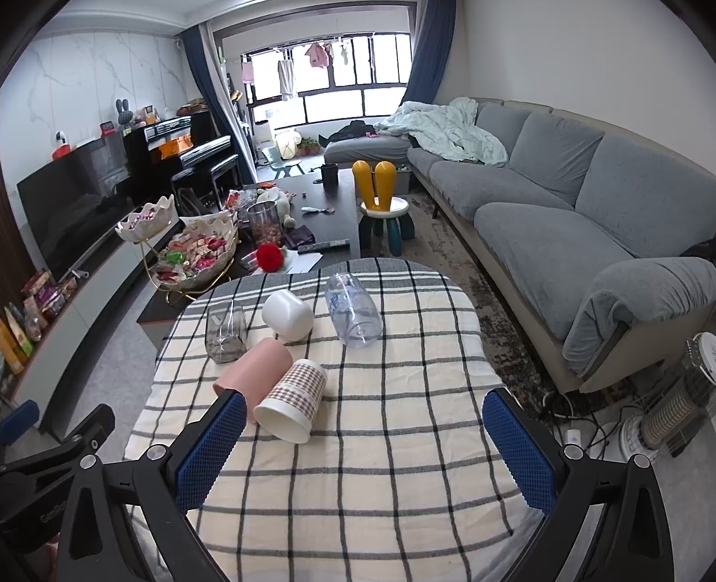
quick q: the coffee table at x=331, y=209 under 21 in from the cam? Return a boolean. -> False
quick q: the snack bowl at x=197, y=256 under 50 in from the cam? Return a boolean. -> True
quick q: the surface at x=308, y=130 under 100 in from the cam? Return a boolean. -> False
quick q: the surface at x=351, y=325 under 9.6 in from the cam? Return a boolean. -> False
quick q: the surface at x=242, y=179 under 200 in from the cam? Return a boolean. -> True
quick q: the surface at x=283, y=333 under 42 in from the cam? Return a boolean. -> True
